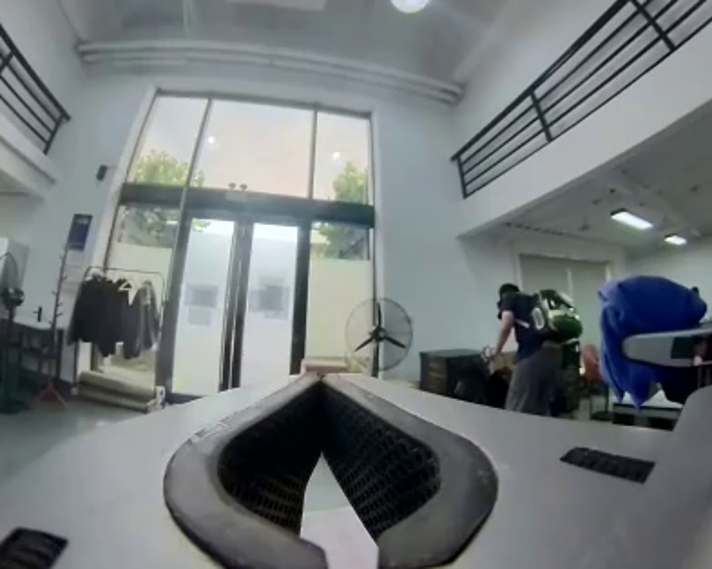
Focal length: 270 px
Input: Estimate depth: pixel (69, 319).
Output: ~202 cm
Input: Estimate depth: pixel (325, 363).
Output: ~315 cm
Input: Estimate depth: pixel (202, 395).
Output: ~292 cm
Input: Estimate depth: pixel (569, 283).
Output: ~471 cm
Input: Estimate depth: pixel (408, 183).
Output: ~383 cm
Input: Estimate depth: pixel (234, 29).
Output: ~302 cm
